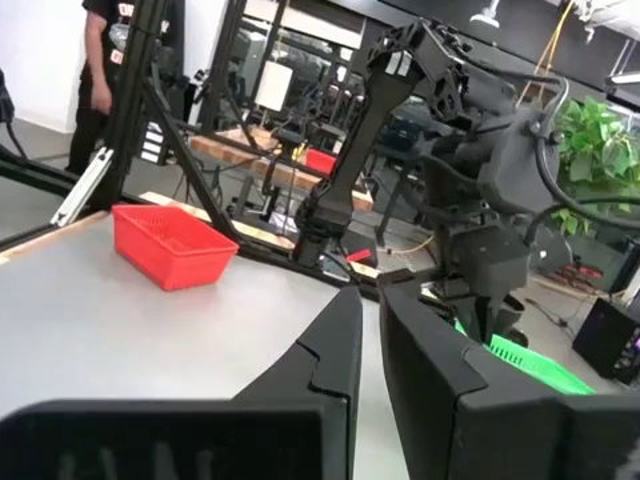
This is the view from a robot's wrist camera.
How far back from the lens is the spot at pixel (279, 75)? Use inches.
roughly 98.3 in
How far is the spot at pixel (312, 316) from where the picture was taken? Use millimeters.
roughly 641 mm
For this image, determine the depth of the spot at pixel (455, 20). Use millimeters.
roughly 4172 mm
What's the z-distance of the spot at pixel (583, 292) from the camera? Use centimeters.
roughly 462.3 cm
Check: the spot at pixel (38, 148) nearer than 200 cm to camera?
no
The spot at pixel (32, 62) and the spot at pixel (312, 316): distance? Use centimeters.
roughly 389.9 cm
